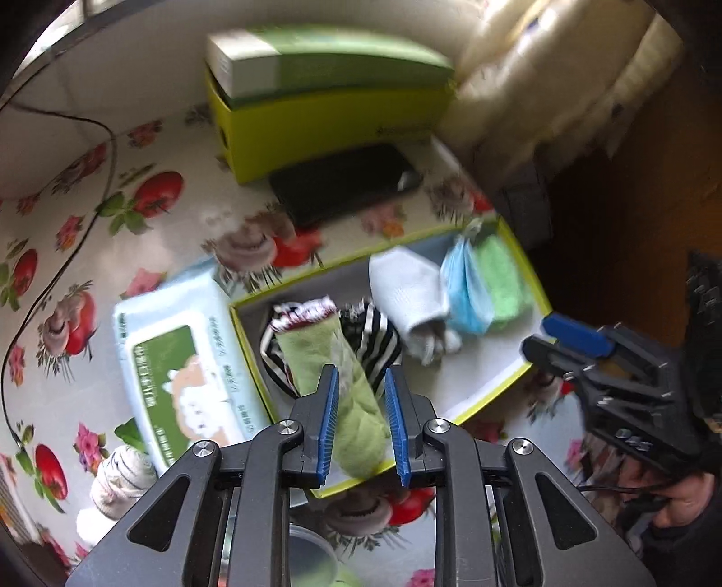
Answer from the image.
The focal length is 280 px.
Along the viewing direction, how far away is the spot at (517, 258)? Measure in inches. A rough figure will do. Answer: Close to 11 in.
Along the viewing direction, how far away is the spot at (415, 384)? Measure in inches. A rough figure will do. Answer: Close to 9 in.
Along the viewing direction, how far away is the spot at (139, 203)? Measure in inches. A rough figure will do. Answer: Close to 9 in.
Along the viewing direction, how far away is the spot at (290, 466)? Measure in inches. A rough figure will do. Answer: Close to 3 in.
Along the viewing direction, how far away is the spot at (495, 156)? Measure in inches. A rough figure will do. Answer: Close to 15 in.
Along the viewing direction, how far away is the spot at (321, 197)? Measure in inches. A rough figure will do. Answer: Close to 10 in.
